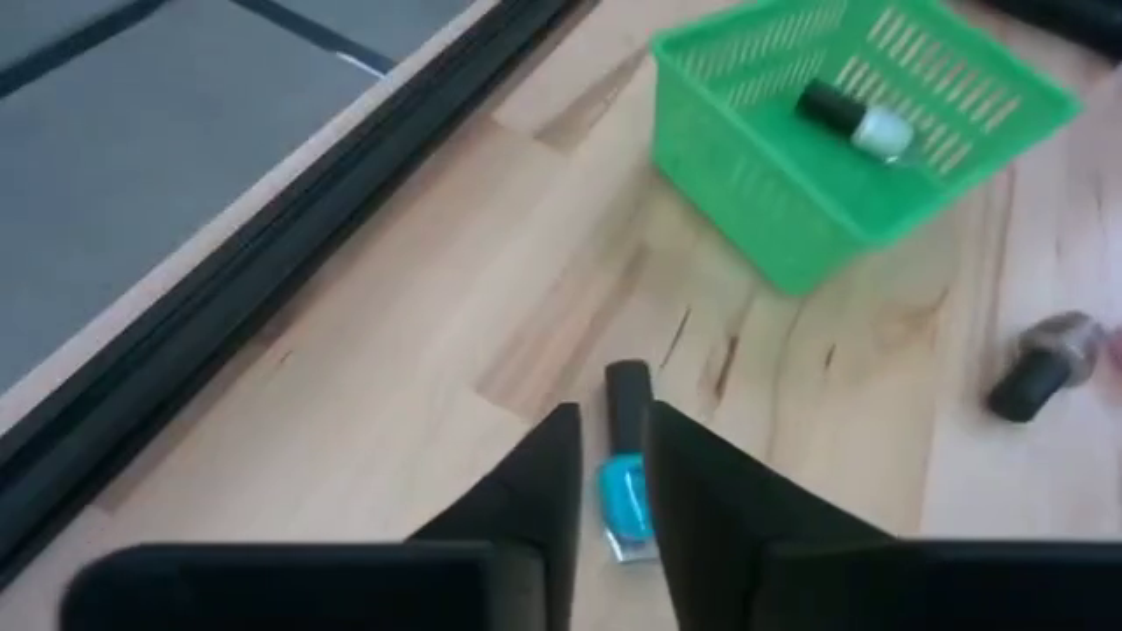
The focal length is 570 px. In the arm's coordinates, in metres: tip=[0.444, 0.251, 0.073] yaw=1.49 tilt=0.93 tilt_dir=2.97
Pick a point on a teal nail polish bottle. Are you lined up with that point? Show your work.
Teal nail polish bottle: pixel (626, 496)
Spot straight below the gripper: (567, 520)
Offset right in the picture ≈ 0.018 m
Offset up in the picture ≈ 0.005 m
Picture right, in the arm's axes = (cos(yaw), sin(yaw)) = (cos(1.49), sin(1.49)) = (0.081, 0.997)
Picture up, in the arm's axes = (-sin(yaw), cos(yaw)) = (-0.997, 0.081)
Move = offset right × picture right + offset up × picture up = 0.018 × (0.081, 0.997) + 0.005 × (-0.997, 0.081) = (-0.004, 0.018) m
Target = tip + move = (0.444, 0.251) + (-0.004, 0.018) = (0.440, 0.269) m
Distance to move = √((-0.004)² + 0.018²) = 0.018 m
Lined up (within 0.02 m)? 0.018 < 0.02, so yes
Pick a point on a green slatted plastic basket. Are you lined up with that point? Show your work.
Green slatted plastic basket: pixel (772, 195)
Spot straight below the gripper: (567, 520)
Offset right in the picture ≈ 0.068 m
Offset up in the picture ≈ 0.103 m
Picture right, in the arm's axes = (cos(yaw), sin(yaw)) = (cos(1.49), sin(1.49)) = (0.081, 0.997)
Picture up, in the arm's axes = (-sin(yaw), cos(yaw)) = (-0.997, 0.081)
Move = offset right × picture right + offset up × picture up = 0.068 × (0.081, 0.997) + 0.103 × (-0.997, 0.081) = (-0.097, 0.076) m
Target = tip + move = (0.444, 0.251) + (-0.097, 0.076) = (0.347, 0.327) m
Distance to move = √((-0.097)² + 0.076²) = 0.123 m
Lined up (within 0.02 m)? 0.123 ≥ 0.02, so no
